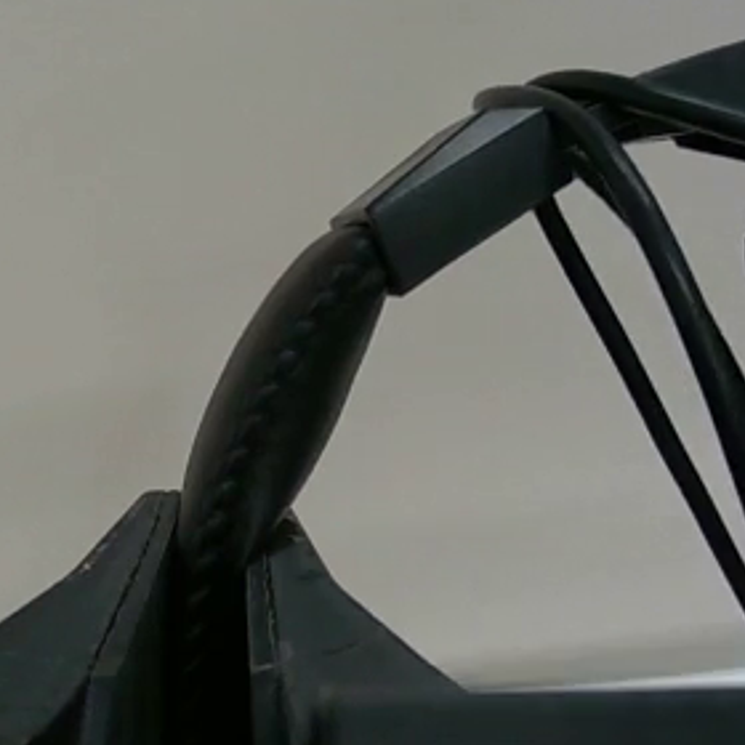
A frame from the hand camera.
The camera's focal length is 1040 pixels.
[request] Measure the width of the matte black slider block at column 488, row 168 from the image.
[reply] 1.3 cm
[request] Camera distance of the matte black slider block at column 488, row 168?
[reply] 12.1 cm
